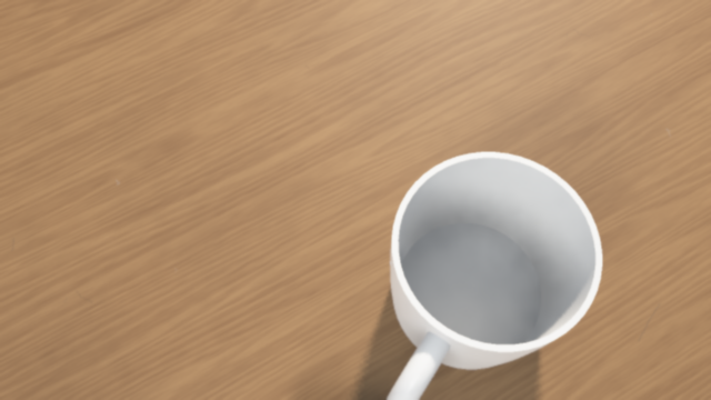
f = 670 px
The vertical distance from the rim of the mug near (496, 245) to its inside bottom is 6cm.
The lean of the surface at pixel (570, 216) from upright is 2 deg.
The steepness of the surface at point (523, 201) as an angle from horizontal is 87 deg.
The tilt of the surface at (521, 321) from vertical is 90 deg.
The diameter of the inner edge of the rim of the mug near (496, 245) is 7cm.
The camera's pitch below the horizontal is 67 deg.
